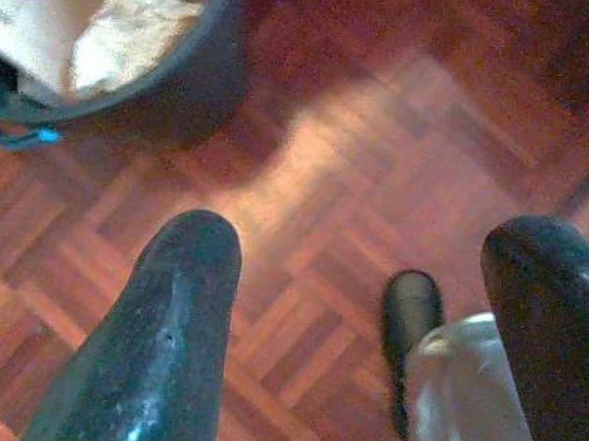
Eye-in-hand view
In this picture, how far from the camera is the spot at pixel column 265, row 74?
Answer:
66.9 cm
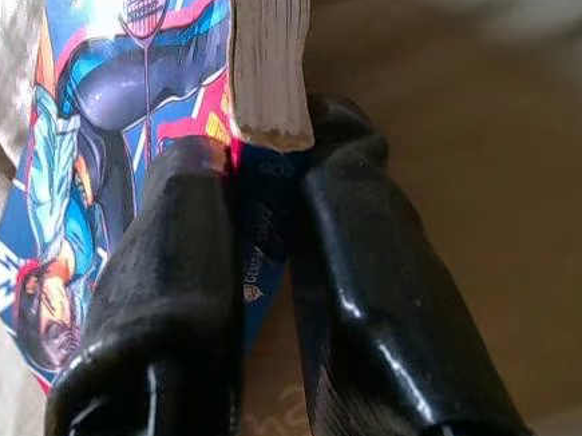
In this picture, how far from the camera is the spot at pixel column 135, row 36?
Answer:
14.3 cm
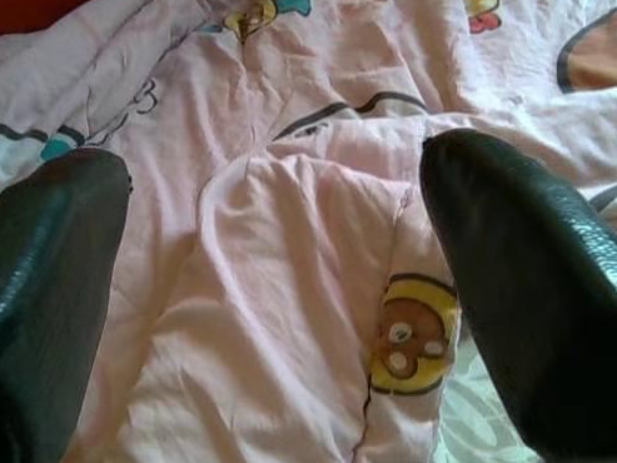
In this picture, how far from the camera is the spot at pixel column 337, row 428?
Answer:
28.3 cm
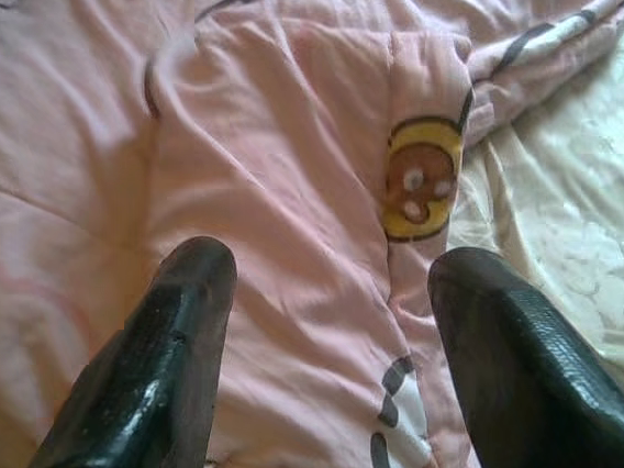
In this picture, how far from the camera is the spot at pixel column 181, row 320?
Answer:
6.6 cm
